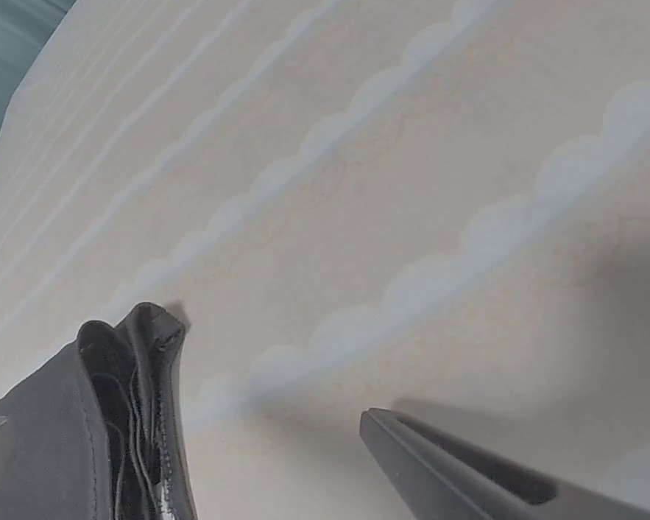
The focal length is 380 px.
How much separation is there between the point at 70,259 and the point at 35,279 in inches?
2.91

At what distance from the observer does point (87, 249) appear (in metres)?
0.236

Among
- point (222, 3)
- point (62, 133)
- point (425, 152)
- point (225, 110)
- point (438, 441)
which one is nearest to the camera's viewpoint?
point (438, 441)

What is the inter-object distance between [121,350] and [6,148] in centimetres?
85.3

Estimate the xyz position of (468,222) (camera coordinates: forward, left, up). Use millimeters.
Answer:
(119, -44, 11)

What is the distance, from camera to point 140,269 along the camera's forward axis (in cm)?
19.4

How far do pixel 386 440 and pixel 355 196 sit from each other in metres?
0.083

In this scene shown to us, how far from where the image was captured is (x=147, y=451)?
14.0 cm

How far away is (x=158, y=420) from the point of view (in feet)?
0.479

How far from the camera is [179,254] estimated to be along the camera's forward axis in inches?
7.14

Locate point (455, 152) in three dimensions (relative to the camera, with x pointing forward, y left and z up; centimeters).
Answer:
(12.8, -4.4, 3.4)

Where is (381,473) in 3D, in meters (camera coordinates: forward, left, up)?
(0.107, -0.019, -0.060)

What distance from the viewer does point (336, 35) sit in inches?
6.78

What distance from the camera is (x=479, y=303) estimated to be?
0.111m

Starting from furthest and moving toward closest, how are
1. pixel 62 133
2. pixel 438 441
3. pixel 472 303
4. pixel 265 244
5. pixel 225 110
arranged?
pixel 62 133
pixel 225 110
pixel 265 244
pixel 472 303
pixel 438 441

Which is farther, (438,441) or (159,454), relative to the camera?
(159,454)

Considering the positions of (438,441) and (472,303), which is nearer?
(438,441)

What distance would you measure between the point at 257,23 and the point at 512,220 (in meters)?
0.189

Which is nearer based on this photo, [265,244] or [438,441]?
[438,441]

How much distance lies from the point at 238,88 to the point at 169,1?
225mm

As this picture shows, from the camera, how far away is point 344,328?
128 millimetres

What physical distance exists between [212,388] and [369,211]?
90 millimetres

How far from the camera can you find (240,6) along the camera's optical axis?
0.230 meters
